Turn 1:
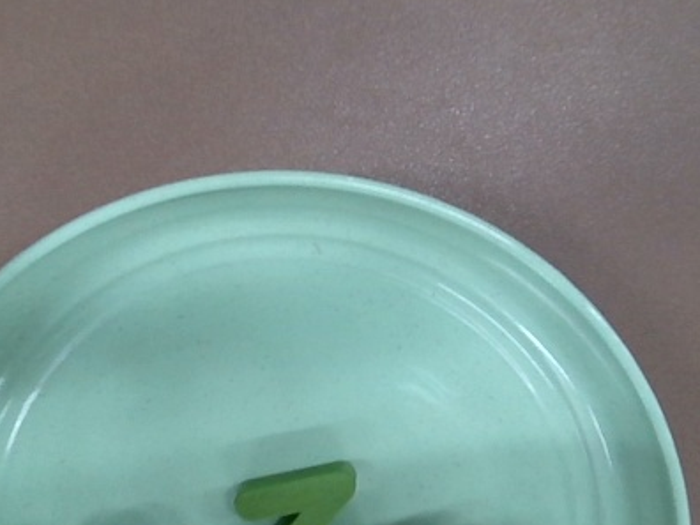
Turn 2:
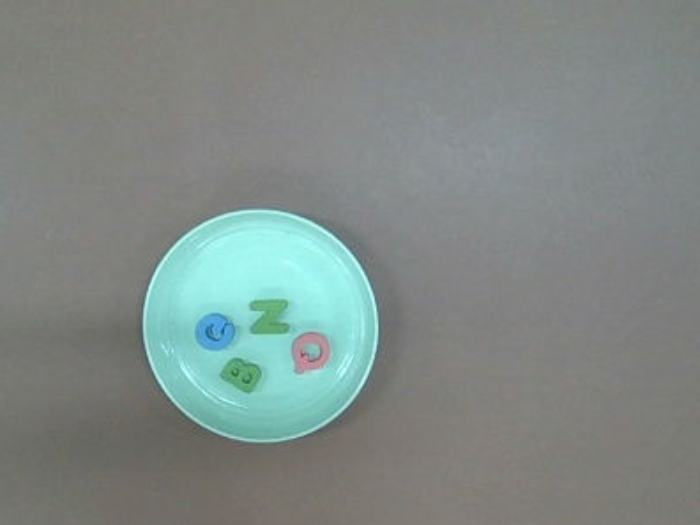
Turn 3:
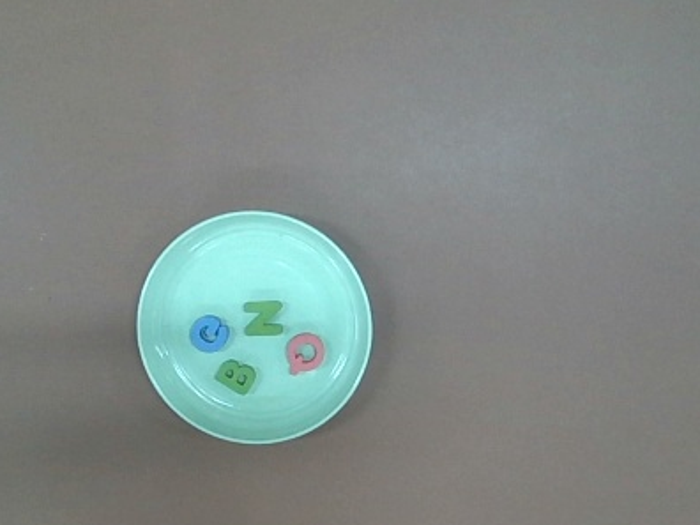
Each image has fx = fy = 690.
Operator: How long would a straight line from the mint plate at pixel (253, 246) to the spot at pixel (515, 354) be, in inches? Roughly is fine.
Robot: approximately 10 inches
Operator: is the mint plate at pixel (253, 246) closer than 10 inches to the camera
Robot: no
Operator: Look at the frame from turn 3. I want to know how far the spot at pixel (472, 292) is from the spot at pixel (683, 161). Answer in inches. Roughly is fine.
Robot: approximately 8 inches
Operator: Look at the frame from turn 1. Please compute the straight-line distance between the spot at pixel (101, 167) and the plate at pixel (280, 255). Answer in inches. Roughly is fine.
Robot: approximately 2 inches
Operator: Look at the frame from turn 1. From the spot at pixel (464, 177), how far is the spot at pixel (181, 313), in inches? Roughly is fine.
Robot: approximately 3 inches
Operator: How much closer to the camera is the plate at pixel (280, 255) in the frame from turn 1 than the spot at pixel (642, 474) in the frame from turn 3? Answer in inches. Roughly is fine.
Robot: 17 inches
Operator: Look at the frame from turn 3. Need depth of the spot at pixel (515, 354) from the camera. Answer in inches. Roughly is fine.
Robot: approximately 23 inches
